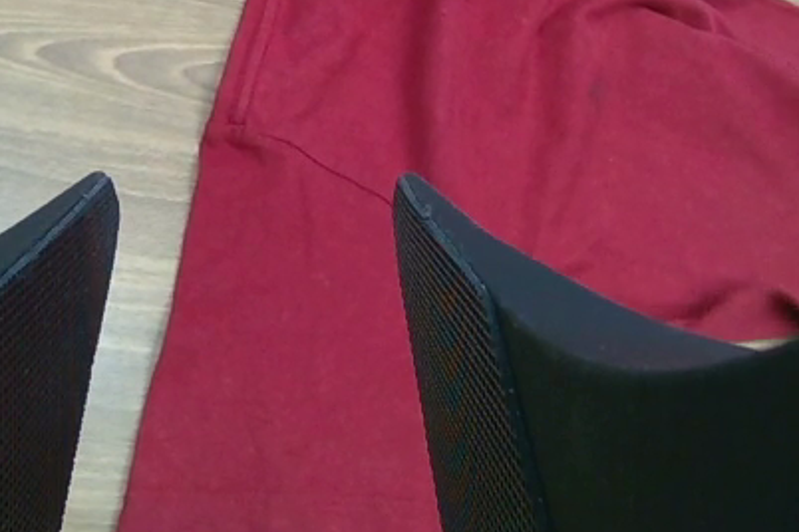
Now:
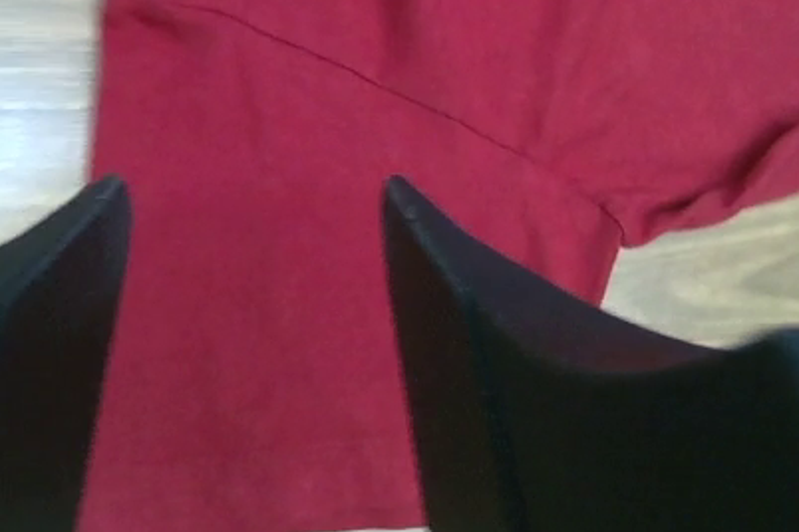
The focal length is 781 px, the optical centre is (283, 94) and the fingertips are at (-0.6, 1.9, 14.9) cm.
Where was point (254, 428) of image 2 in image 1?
[294, 474]
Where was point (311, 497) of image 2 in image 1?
out of view
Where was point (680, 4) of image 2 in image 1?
[640, 181]
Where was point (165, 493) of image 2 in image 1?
[218, 519]
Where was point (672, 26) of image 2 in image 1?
[634, 197]
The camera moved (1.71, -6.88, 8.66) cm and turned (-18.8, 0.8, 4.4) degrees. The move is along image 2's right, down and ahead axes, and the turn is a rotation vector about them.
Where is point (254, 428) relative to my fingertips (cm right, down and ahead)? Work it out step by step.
Match in image 1: (294, 474)
Lens distortion: small
Corrected for the turn = (294, 474) rotated by (18.8, -0.8, -4.4) degrees = (300, 191)
Disparity in y = 191 - 428 = -237 px
Pixels from centre = 191 - 94 = 97 px
Depth = (focal length × move down - pixels from centre × move ahead) / disparity = (781 × (-6.88) - 97 × 8.66) / (-237) = (-5373.28 - 840.02) / (-237) = -6213.3 / (-237) = 26.2 cm
Right of the camera = (x - centre x) × depth / focal length = (254 - 283) × 26.2 / 781 = -1.0 cm
Down from the camera = (y - centre y) × depth / focal length = (428 - 94) × 26.2 / 781 = 11.2 cm
Offset = (right, down, depth) - fingertips = (-1.0, 11.2, 26.2) - (-0.6, 1.9, 14.9) = (-0.4, 9.3, 11.3) cm
Would the fingertips close on that exact spot? no
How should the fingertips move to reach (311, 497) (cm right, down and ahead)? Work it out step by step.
Match in image 1: out of view, so can't triangulate
Depth ≈ 26.7 cm
Right of the camera = (x - centre x) × depth / focal length = (311 - 283) × 26.7 / 781 = 1.0 cm
Down from the camera = (y - centre y) × depth / focal length = (497 - 94) × 26.7 / 781 = 13.8 cm
Offset = (right, down, depth) - fingertips = (1.0, 13.8, 26.7) - (-0.6, 1.9, 14.9) = (1.6, 11.9, 11.8) cm
Would the fingertips close on that exact spot? no
